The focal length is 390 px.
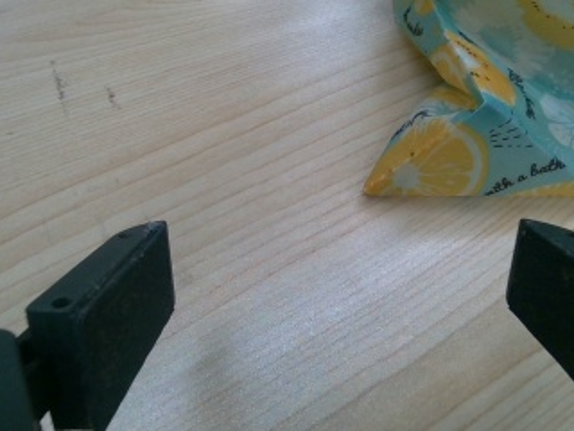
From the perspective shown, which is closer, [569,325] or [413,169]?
[569,325]

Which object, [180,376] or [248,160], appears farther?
[248,160]

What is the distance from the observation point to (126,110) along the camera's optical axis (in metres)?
0.178

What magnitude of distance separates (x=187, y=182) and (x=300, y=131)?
0.053m

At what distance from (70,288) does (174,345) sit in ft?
0.222

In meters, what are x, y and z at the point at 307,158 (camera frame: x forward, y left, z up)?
(0.164, -0.009, 0.024)

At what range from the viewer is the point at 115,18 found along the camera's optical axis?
0.211 meters

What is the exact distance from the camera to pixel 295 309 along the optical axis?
13.2 cm

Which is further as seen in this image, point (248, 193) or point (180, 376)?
point (248, 193)

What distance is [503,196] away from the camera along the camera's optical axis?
0.154 m

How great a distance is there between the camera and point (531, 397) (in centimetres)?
11.8

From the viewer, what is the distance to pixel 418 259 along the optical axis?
5.55 inches

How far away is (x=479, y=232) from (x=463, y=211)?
10mm

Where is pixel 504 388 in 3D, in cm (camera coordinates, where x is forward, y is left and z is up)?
(11.9, -6.8, -5.4)

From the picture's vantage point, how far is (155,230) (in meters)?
0.088

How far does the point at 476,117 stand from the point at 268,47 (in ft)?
0.384

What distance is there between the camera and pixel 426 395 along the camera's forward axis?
11.9cm

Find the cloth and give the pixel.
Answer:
[537, 99]
